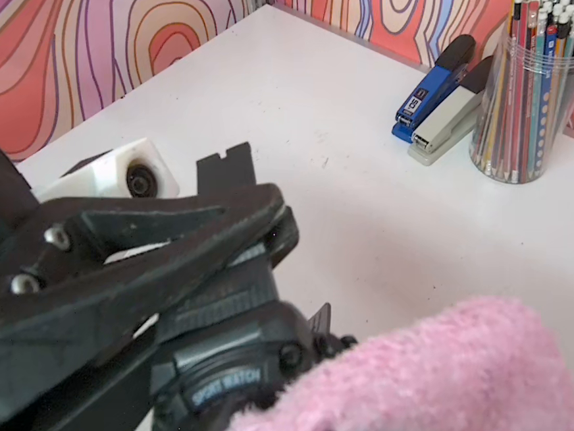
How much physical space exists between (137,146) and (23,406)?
12.6 cm

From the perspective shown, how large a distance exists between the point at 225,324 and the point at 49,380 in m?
0.04

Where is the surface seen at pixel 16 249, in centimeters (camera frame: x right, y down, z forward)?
(-7.1, 0.8, 12.3)

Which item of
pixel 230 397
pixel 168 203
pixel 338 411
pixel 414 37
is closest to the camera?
pixel 338 411

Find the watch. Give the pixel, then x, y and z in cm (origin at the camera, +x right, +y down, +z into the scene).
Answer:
(229, 382), at (-1.2, 3.4, 10.1)

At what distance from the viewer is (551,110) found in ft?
1.31

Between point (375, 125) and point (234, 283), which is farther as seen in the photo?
point (375, 125)

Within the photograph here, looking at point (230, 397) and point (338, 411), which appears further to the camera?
point (230, 397)

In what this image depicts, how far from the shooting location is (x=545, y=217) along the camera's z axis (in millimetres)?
445

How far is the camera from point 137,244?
0.464ft

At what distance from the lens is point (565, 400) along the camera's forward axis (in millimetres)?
99

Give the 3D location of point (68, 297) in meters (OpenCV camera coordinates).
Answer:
(-0.048, 0.017, 0.103)

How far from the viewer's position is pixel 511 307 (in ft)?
0.32

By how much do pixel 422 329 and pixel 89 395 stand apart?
0.261 feet

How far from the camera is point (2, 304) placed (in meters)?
0.10

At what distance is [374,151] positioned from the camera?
0.53m

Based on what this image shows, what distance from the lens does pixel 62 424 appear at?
0.358 feet

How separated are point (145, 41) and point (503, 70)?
20.69 inches

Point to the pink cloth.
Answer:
(442,414)
